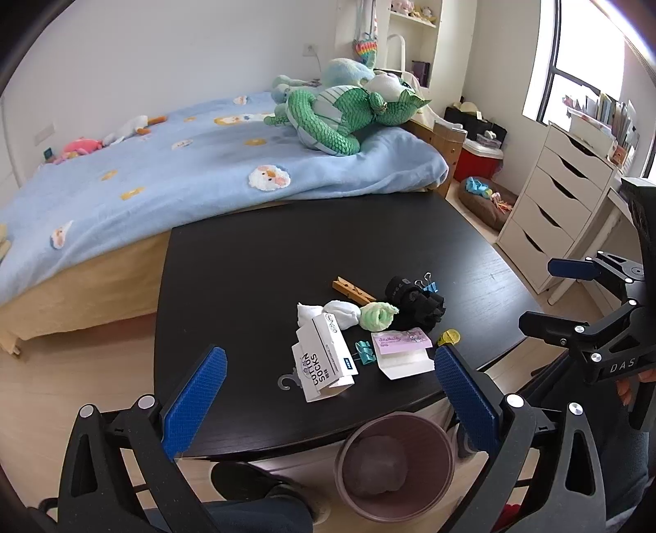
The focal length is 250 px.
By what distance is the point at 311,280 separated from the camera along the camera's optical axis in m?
0.346

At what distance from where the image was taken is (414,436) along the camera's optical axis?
16.79 inches

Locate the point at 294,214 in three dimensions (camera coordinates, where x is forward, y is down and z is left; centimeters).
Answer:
(44.7, -11.6, 6.6)

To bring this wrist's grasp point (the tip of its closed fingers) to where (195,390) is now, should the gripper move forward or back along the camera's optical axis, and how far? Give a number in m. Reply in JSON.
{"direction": "back", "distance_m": 0.052}

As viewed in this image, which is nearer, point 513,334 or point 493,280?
point 513,334

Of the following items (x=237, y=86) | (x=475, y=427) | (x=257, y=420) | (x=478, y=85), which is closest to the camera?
(x=475, y=427)

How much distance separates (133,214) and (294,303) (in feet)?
1.267

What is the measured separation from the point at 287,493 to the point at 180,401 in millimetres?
479

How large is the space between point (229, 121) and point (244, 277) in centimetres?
87.8

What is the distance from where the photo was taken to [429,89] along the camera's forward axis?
4.019 ft

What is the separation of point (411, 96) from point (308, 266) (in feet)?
1.691

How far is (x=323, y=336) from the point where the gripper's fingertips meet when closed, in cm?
9.7

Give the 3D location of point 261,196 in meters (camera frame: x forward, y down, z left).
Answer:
(0.446, -0.154, 0.131)

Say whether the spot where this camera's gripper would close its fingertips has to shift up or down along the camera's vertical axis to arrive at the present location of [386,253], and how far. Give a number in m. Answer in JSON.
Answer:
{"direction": "up", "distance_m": 0.074}

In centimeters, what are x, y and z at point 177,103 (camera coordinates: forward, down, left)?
(97.6, -99.3, 87.4)

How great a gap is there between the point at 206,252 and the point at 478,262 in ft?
1.529

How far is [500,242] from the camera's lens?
1045 millimetres

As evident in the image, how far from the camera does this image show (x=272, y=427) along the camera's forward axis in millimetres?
216

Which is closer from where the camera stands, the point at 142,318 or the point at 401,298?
the point at 401,298

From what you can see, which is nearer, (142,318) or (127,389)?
(127,389)

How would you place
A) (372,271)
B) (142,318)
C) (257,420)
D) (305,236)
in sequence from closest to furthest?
(257,420) < (372,271) < (305,236) < (142,318)

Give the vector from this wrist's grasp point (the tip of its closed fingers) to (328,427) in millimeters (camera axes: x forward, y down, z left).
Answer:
(90, 114, 2)

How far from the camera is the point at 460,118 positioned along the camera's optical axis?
1.274 meters

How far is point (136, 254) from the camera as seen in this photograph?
41.6 centimetres

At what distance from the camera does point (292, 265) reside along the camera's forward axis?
0.363 meters

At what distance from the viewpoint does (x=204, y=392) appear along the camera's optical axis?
8.4cm

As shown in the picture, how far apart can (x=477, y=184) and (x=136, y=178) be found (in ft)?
5.255
